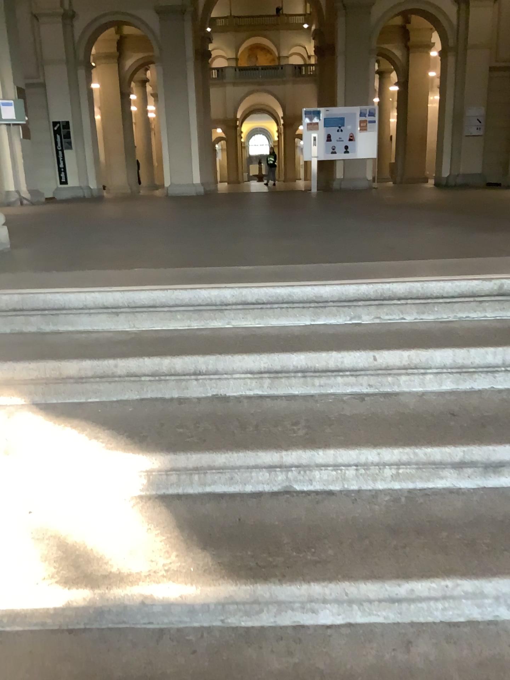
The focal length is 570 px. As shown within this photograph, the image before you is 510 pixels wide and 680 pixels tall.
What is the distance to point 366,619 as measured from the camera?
1.23 m

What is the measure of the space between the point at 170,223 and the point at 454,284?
2.54m

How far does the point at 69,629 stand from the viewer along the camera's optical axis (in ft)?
4.07

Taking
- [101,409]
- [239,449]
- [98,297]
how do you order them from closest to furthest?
[239,449], [101,409], [98,297]

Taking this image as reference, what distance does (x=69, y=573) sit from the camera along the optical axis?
1220 mm

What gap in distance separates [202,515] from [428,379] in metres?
0.78

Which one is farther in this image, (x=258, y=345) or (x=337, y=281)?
(x=337, y=281)

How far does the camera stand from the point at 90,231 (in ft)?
12.4

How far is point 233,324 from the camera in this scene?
1923 millimetres

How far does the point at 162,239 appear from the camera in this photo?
3277mm

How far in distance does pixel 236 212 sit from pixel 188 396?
10.0 ft

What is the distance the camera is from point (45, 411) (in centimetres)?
163

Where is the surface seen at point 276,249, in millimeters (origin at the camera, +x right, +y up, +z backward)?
(109, 403, -2760)

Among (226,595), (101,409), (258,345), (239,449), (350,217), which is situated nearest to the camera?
(226,595)

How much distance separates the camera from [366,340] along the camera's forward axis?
69.4 inches

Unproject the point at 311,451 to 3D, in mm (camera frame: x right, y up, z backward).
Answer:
(143, -300, -1427)

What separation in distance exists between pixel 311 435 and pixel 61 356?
808mm

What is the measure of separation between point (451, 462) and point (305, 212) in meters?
3.28

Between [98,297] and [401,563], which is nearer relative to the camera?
[401,563]

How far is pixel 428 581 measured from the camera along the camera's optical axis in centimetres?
120

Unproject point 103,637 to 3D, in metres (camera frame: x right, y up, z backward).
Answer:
(-0.32, -0.65, -1.22)

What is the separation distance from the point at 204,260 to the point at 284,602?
5.23ft

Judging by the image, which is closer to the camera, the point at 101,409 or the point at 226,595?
the point at 226,595
